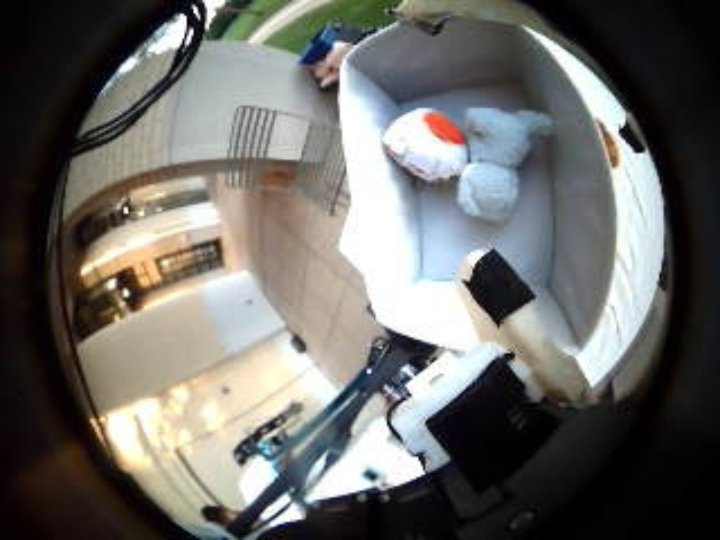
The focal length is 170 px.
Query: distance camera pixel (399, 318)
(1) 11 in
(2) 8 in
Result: (2)
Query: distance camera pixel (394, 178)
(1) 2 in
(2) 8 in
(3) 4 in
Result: (2)
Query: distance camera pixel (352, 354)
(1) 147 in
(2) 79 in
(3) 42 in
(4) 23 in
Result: (2)
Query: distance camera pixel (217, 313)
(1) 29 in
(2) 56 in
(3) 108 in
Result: (3)
